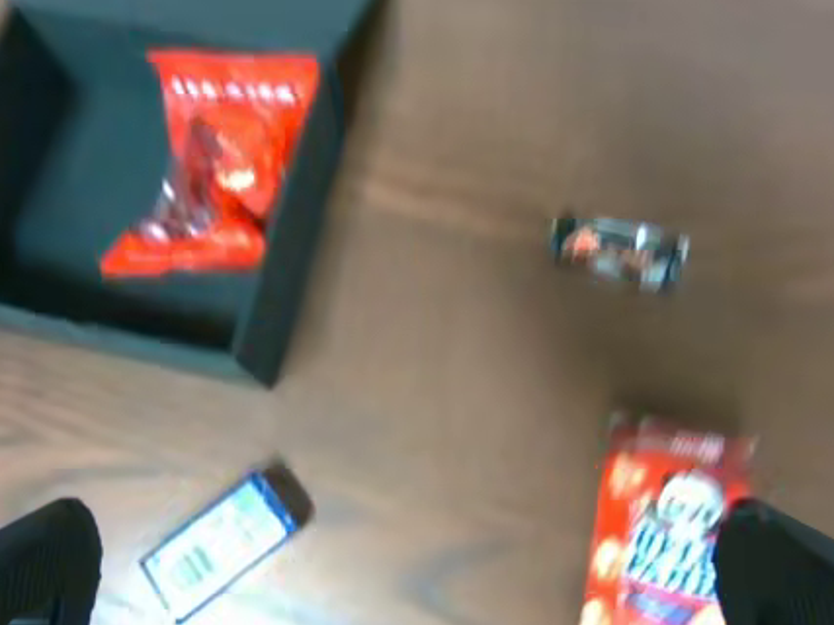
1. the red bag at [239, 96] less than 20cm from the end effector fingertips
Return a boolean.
false
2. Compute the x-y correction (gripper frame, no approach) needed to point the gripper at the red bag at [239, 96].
10.0cm left; 3.4cm up
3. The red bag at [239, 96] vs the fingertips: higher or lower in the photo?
higher
